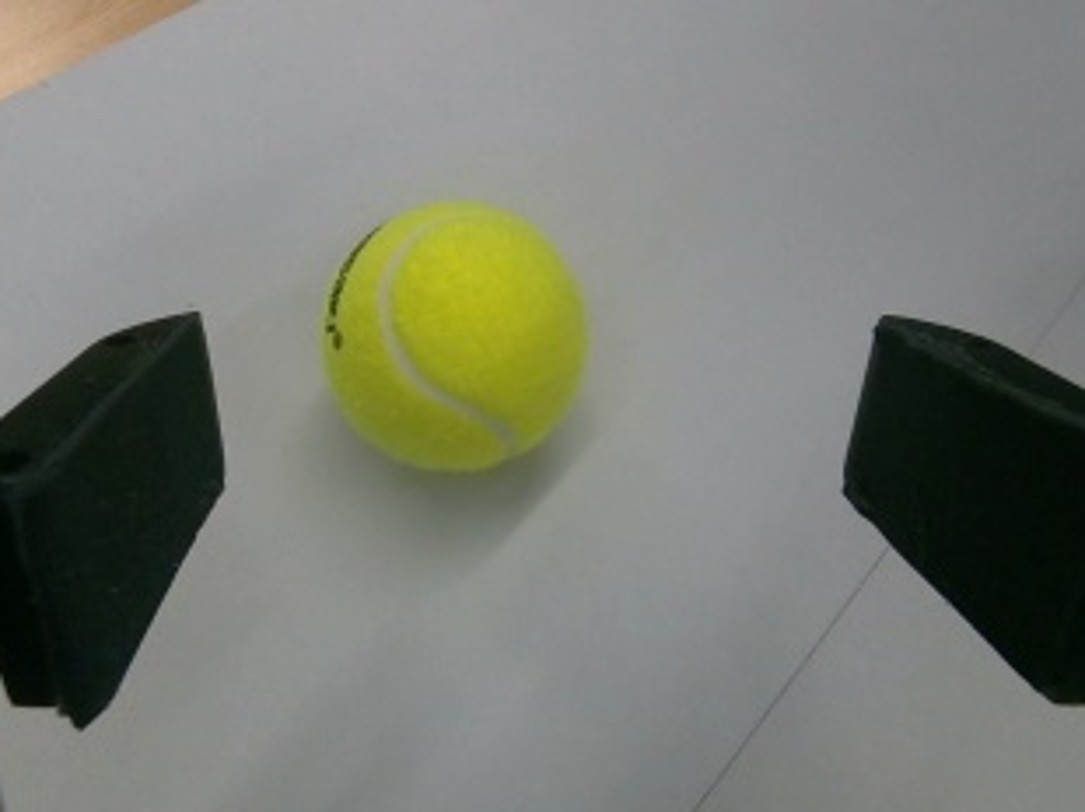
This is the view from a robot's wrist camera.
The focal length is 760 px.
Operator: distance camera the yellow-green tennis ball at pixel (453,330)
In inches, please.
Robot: 6.4 in
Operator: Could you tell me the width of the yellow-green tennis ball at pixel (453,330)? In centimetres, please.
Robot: 6.1 cm
